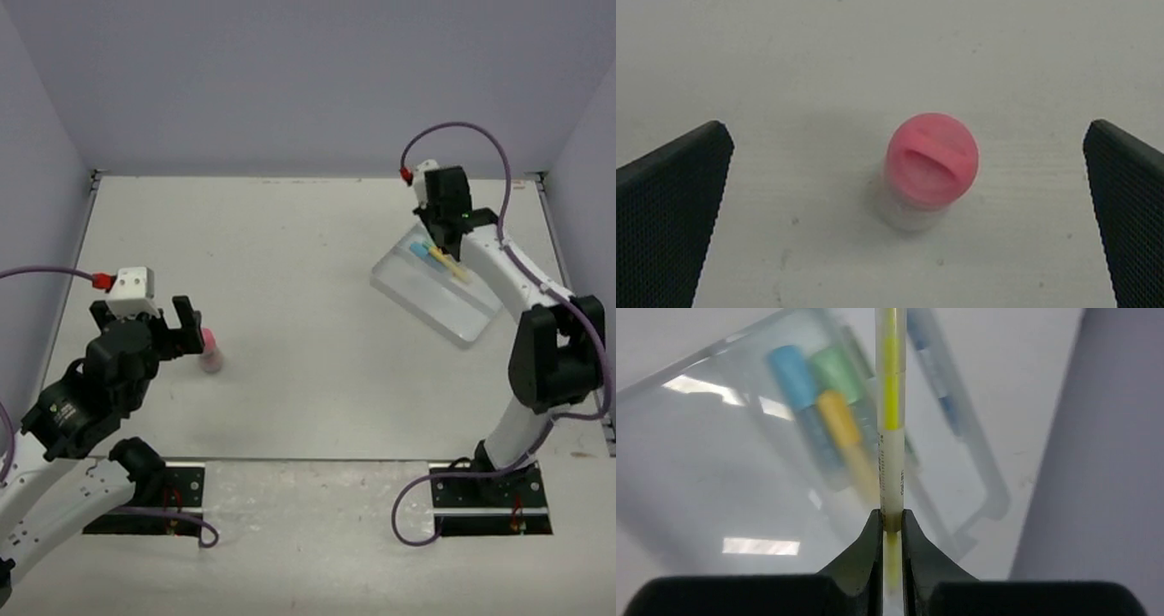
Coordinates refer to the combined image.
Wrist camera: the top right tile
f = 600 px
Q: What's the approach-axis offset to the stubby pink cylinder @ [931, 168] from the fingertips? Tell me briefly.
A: 5.8 centimetres more.
